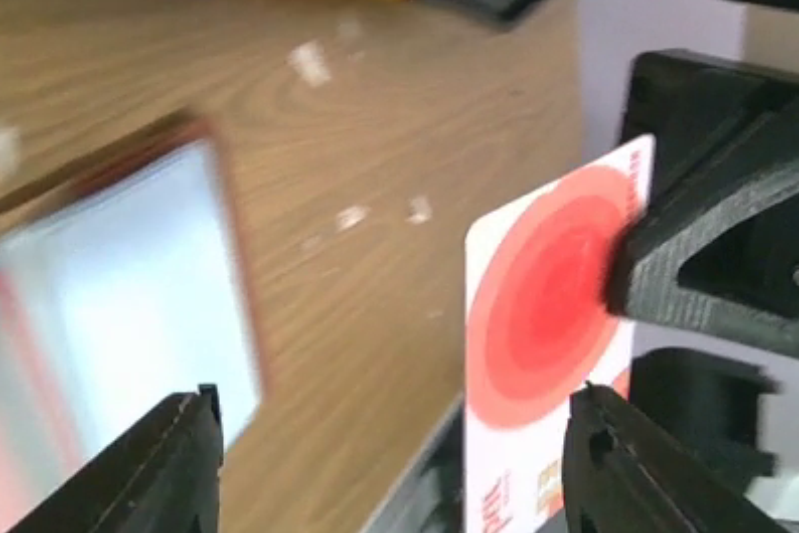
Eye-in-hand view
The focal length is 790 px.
### which way to nudge the arm for the white credit card at <542, 336>, left or right
Answer in a sentence.
Relative to the end effector, the white credit card at <542, 336> falls on the right.

### 3 cm forward along the gripper axis — would that still leave it short of the white credit card at <542, 336>? (Y/N)
Y

